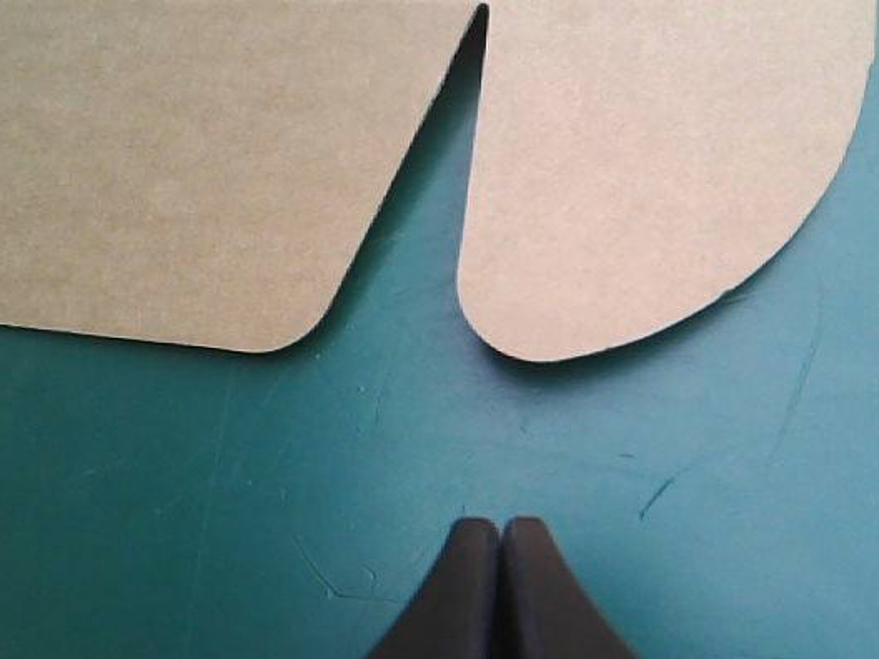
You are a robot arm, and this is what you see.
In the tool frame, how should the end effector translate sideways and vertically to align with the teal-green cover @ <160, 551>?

83 mm to the left, 43 mm down.

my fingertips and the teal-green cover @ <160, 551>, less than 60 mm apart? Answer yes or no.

No.

